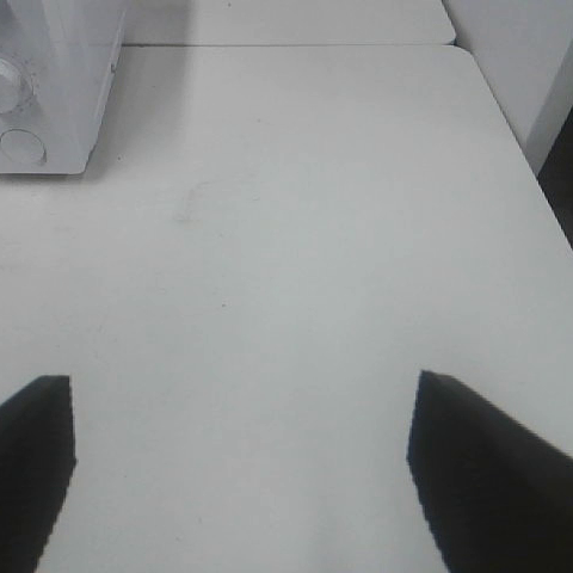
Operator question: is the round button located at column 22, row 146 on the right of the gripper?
nope
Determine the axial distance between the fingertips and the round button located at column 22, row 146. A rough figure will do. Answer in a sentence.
Along the gripper's pointing direction, the round button located at column 22, row 146 lies ahead of the fingertips by 0.40m.
